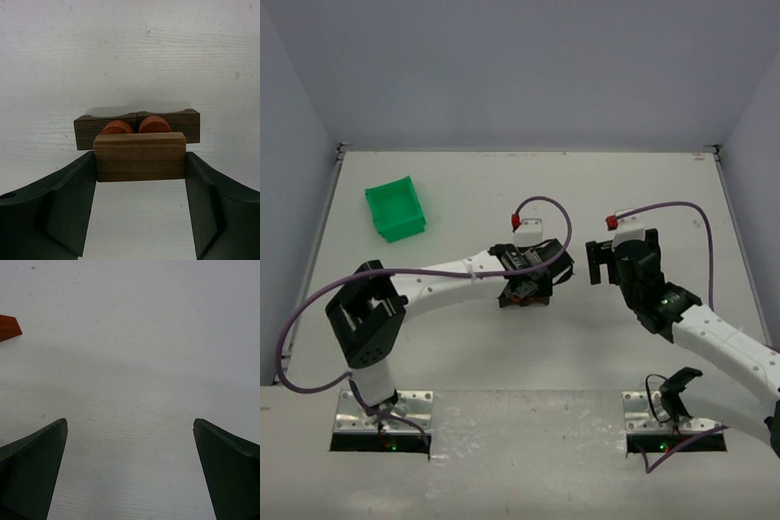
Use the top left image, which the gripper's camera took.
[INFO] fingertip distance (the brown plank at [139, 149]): 0.016 metres
